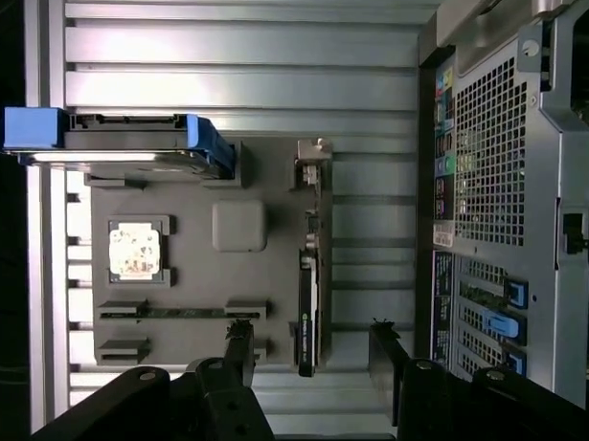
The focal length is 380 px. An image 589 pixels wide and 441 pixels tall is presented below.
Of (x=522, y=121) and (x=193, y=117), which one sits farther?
(x=522, y=121)

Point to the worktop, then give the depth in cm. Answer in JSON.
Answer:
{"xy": [237, 74], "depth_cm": 34.4}

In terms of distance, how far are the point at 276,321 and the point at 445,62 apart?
269mm

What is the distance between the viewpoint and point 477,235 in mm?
264

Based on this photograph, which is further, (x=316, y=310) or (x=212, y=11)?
(x=212, y=11)

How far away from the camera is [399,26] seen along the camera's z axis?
34.4cm

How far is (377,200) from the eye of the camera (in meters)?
0.351

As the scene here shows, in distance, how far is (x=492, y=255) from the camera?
0.241 meters

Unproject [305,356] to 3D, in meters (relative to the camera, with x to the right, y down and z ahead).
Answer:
(0.008, 0.100, 0.277)

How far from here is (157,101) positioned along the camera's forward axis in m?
0.344

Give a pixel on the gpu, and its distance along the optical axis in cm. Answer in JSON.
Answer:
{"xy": [308, 313], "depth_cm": 27.1}

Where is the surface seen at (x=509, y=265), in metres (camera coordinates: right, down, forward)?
(0.127, 0.027, 0.223)

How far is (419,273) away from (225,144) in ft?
0.666

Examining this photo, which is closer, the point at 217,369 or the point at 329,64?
the point at 217,369

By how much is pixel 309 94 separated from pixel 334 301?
0.194 meters

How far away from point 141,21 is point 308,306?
29.6 cm

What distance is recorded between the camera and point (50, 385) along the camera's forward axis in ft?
1.156

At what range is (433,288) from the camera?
338 millimetres

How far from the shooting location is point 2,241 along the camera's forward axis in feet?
3.906

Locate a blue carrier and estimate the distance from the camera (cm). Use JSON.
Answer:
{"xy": [211, 145], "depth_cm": 19.8}

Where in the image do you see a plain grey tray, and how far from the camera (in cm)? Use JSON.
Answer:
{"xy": [188, 275], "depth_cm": 34.3}
